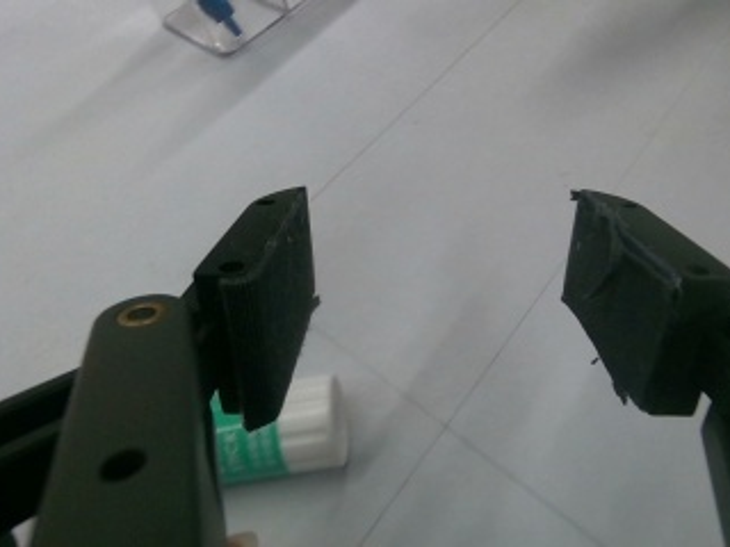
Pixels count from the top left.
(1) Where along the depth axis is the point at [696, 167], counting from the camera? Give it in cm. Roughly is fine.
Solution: Roughly 18 centimetres from the viewpoint.
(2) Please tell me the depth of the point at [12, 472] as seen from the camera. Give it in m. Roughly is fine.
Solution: Maybe 0.07 metres.
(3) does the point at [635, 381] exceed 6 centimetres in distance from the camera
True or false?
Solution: True.
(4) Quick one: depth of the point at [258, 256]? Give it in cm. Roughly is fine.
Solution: I'd estimate 8 centimetres.
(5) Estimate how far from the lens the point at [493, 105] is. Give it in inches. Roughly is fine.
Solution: Somewhere near 8 inches.
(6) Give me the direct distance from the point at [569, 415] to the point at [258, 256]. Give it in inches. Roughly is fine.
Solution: roughly 4 inches
